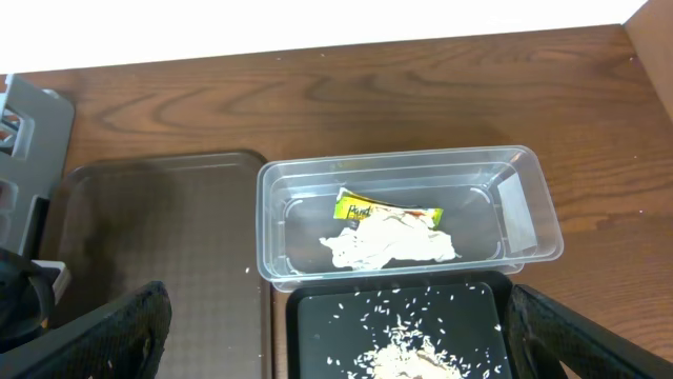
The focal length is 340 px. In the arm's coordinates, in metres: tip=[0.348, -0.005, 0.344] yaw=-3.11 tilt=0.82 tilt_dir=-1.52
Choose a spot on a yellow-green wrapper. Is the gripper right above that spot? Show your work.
Yellow-green wrapper: at (384, 208)
Where the gripper would land: (340, 327)
Gap right in the image ~ 0.058 m
Gap up in the image ~ 0.142 m
Image right, in the arm's axes = (cos(yaw), sin(yaw)) = (cos(-3.11), sin(-3.11)) = (-1.000, -0.032)
Image up, in the arm's axes = (-sin(yaw), cos(yaw)) = (0.032, -1.000)
Move = gap right * image right + gap up * image up = 0.058 * (-1.000, -0.032) + 0.142 * (0.032, -1.000) = (-0.053, -0.144) m
Target = tip + move = (0.348, -0.005) + (-0.053, -0.144) = (0.295, -0.149) m
Distance to move = sqrt((-0.053)**2 + (-0.144)**2) = 0.153 m
Lined up (within 0.02 m)? 0.153 >= 0.02, so no
